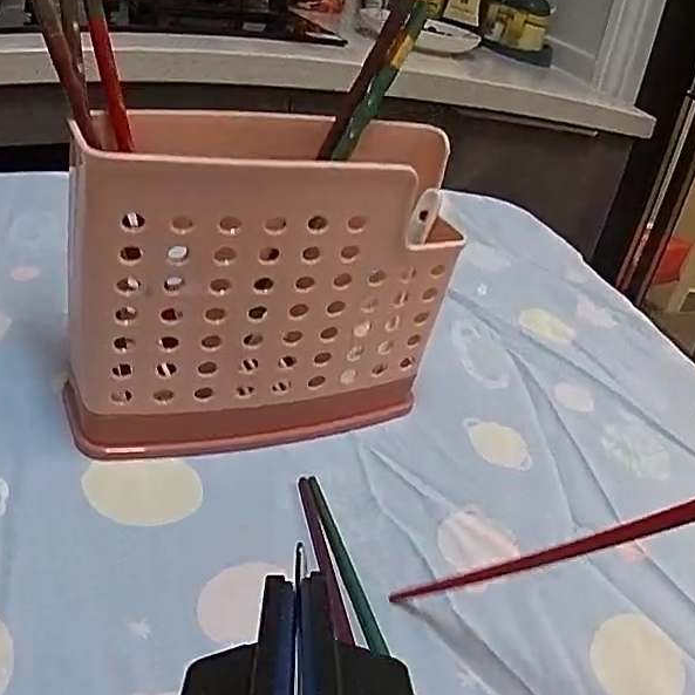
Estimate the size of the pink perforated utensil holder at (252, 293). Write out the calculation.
Actual size ≈ 15.9 cm
Opposite edges: (260, 444), (269, 113)
Apparent size = √((269 − 260)² + (444 − 113)²) = 331 px
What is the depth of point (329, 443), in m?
0.366
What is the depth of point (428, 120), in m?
0.943
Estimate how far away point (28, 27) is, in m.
0.773
